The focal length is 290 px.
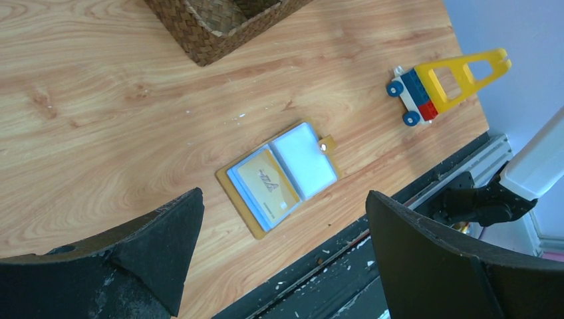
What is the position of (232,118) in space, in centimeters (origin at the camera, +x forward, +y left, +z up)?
(37.8, 7.2, 5.7)

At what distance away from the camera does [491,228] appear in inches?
24.40

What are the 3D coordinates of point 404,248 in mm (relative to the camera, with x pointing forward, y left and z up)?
(102, -42, -31)

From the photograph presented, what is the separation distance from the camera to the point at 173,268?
0.362 ft

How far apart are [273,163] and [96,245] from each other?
312mm

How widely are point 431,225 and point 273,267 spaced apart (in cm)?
31.0

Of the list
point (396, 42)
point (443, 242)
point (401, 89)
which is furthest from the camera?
point (396, 42)

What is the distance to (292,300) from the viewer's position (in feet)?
1.258

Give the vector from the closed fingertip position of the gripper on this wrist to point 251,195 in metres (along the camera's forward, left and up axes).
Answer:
(0.215, 0.044, -0.024)

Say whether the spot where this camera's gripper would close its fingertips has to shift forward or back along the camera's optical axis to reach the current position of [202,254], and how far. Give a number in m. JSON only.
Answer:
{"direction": "forward", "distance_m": 0.188}

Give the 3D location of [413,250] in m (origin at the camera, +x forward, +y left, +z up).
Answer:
(0.095, -0.042, -0.029)

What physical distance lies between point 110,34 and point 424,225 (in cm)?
37.2

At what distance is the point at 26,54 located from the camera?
0.931ft

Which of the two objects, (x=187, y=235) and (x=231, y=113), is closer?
(x=187, y=235)

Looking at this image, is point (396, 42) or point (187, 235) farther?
point (396, 42)

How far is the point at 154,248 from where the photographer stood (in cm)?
9.4

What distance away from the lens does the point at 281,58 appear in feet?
1.395

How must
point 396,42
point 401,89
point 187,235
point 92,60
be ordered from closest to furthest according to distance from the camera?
point 187,235
point 92,60
point 401,89
point 396,42

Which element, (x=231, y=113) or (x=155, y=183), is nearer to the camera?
(x=155, y=183)

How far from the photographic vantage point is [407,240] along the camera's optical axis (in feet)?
0.327

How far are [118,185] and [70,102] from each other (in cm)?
9.8

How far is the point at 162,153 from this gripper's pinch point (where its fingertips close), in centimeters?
23.3

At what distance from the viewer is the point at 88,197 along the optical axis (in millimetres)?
293

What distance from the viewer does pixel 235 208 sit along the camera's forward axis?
363mm

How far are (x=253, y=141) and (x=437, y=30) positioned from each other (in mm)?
520

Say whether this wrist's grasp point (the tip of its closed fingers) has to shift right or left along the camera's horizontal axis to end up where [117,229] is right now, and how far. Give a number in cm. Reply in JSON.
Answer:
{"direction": "left", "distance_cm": 5.3}

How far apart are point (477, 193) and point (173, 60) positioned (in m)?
0.521
